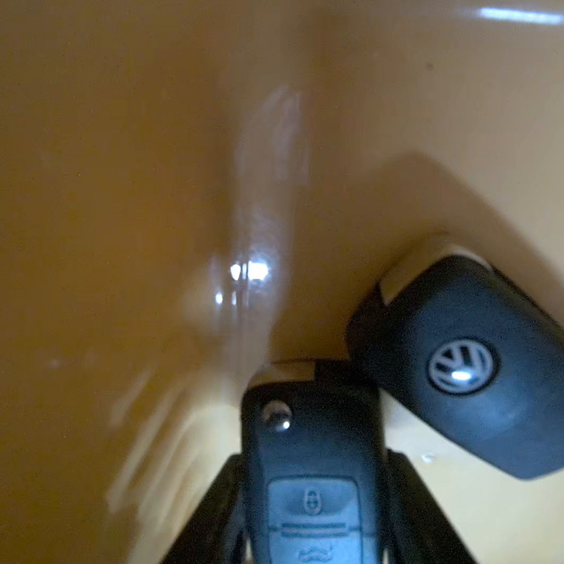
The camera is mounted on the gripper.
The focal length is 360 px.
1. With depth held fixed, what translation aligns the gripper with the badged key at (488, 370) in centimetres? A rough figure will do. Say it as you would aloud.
Four centimetres right; three centimetres up.
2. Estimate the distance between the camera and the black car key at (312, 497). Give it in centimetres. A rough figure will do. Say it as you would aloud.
Eight centimetres.
